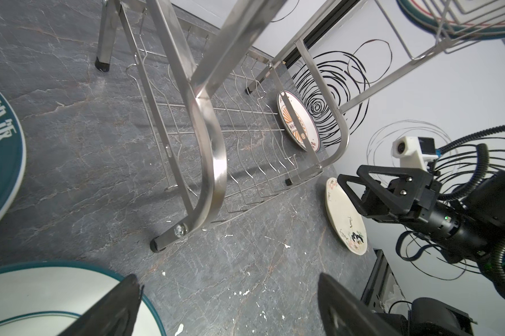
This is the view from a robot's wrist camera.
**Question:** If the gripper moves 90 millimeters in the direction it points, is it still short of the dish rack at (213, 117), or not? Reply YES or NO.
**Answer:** NO.

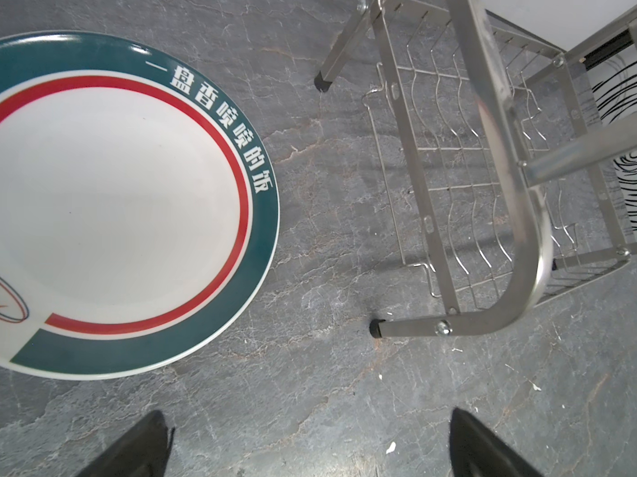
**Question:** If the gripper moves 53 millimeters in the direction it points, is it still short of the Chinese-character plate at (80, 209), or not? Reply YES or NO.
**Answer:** YES.

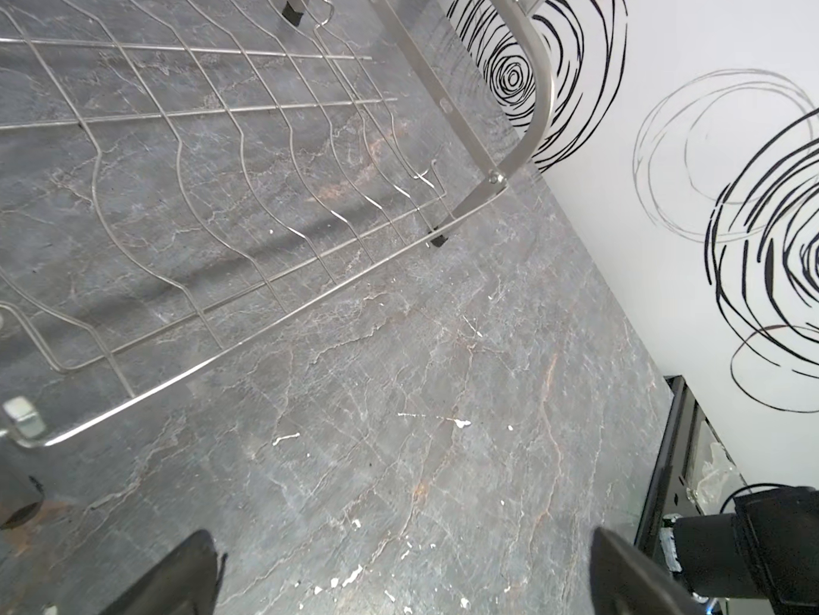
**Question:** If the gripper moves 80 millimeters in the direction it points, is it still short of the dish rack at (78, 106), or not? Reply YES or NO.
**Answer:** YES.

